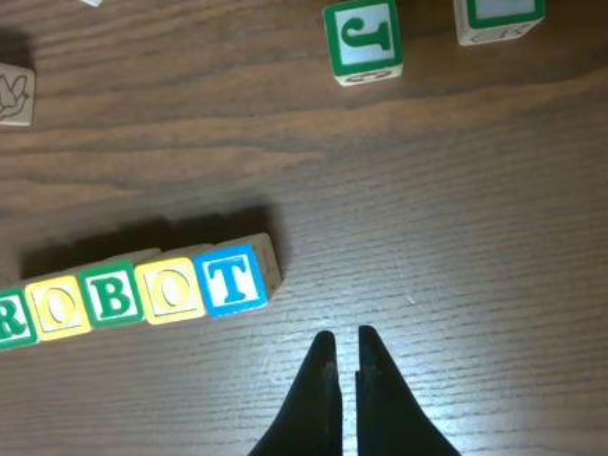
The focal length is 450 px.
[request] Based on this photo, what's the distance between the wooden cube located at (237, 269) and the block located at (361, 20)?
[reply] About 122 millimetres, straight-line.
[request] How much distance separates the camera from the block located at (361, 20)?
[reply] The block located at (361, 20) sits about 188 millimetres away.
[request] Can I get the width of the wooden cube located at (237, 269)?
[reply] Somewhere near 37 millimetres.
